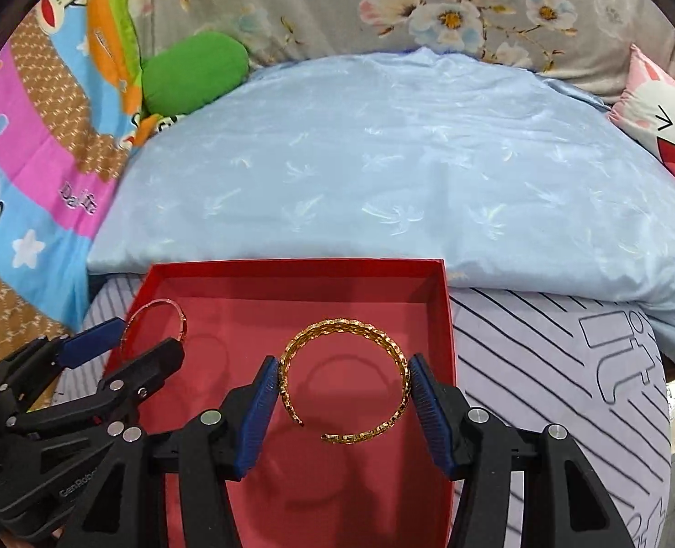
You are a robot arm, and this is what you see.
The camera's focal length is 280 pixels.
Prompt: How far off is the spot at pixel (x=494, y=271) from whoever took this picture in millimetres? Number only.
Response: 183

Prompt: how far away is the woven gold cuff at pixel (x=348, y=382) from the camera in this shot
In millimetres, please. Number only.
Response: 178

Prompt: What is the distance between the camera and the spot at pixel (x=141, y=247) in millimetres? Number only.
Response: 255

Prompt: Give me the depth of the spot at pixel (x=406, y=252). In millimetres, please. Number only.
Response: 201

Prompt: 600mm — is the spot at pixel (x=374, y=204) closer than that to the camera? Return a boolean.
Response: True

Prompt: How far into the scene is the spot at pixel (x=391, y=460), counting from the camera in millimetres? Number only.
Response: 140

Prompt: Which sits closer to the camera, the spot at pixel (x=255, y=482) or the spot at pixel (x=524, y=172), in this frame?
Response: spot at pixel (x=255, y=482)

